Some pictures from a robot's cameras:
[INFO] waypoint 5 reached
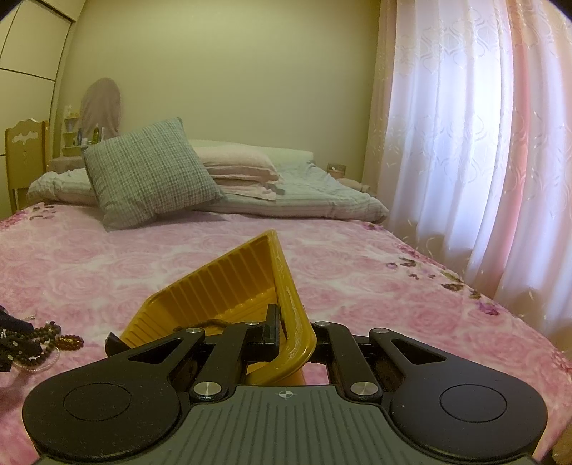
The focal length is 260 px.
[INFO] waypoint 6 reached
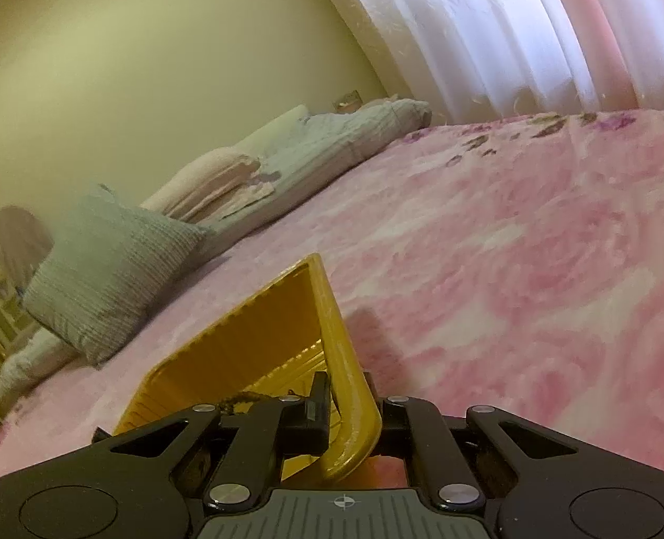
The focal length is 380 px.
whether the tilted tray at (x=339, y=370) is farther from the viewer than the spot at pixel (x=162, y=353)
No
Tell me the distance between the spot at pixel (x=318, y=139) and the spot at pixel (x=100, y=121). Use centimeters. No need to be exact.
152
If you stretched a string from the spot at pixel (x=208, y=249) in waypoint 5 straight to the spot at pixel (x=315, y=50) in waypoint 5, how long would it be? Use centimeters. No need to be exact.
210
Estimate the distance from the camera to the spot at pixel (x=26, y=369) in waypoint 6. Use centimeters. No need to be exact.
90
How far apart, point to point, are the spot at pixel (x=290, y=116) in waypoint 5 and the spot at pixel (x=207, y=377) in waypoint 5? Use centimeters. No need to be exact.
225
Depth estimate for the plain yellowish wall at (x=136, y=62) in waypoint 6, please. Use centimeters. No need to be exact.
179
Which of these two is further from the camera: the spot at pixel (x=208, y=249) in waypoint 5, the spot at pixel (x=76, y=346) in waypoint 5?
spot at pixel (x=208, y=249) in waypoint 5
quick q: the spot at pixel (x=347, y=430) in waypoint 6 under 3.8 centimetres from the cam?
No
